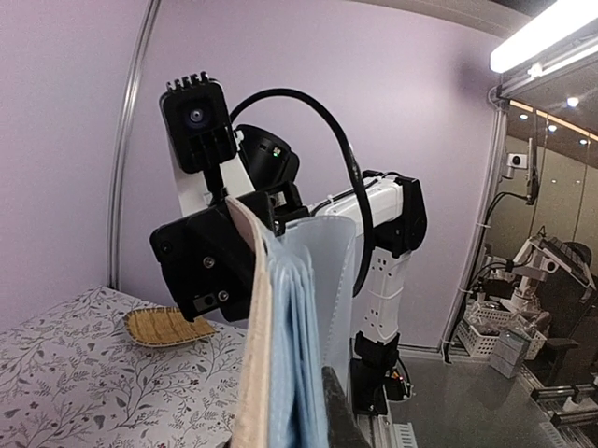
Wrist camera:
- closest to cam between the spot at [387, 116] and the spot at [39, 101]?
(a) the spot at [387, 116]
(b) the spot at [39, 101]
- b
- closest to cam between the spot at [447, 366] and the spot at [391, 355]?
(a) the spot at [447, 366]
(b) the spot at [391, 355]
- b
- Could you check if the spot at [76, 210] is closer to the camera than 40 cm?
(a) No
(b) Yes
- a
